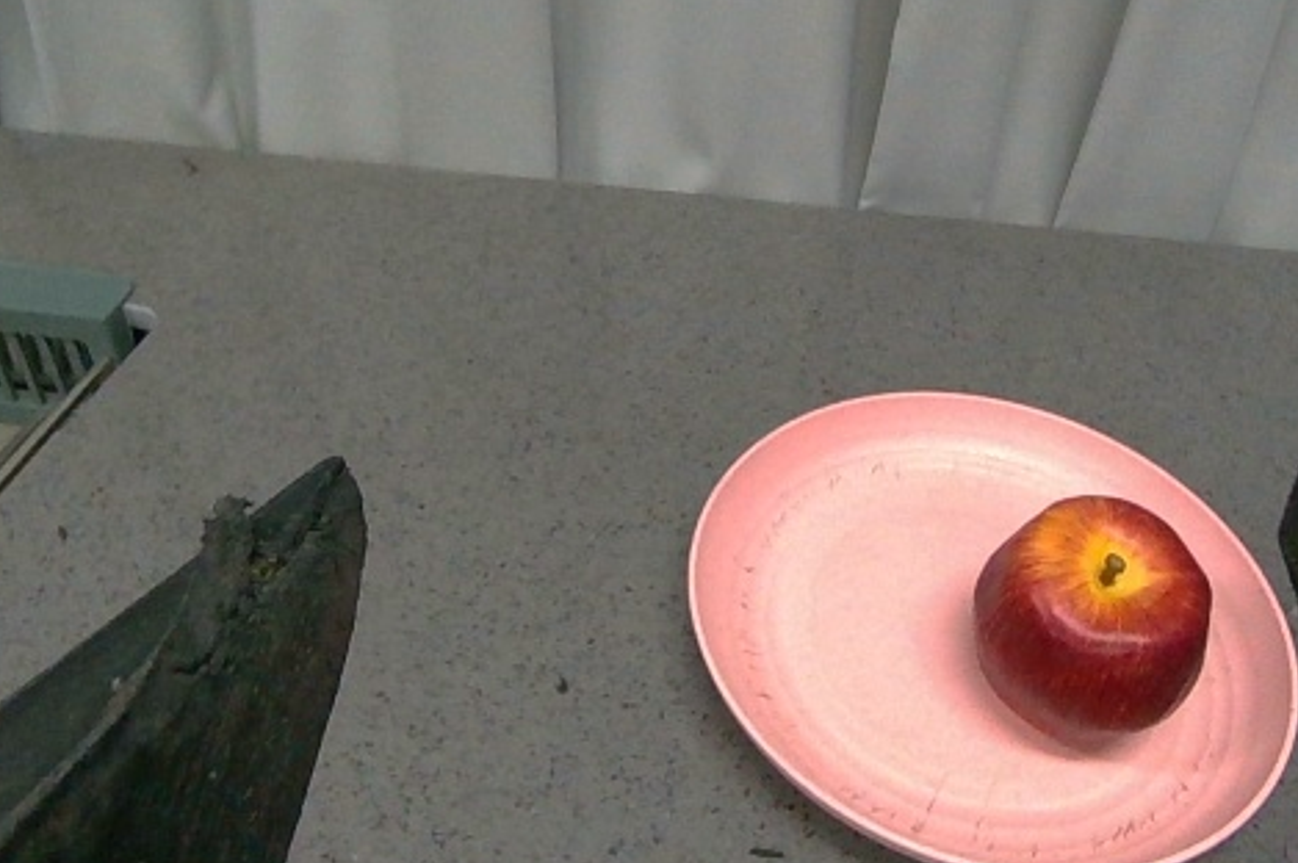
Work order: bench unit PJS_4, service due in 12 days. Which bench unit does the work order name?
PJS_4
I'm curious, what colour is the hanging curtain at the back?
The curtain at the back is a pale greyish white.
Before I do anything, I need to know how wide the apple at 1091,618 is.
83 mm
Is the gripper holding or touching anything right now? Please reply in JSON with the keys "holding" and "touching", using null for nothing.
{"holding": null, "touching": null}
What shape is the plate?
Round and shallow
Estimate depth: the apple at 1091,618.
360 mm
